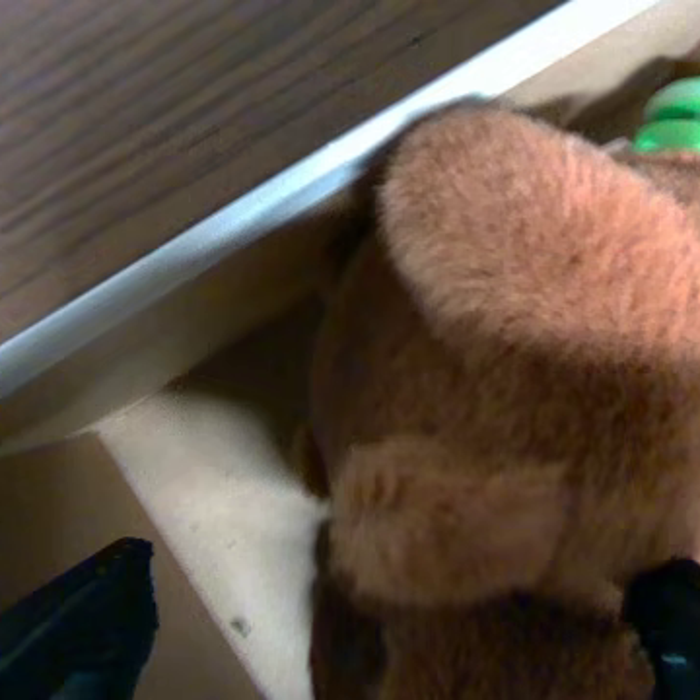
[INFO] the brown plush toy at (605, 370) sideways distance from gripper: Right 29 millimetres.
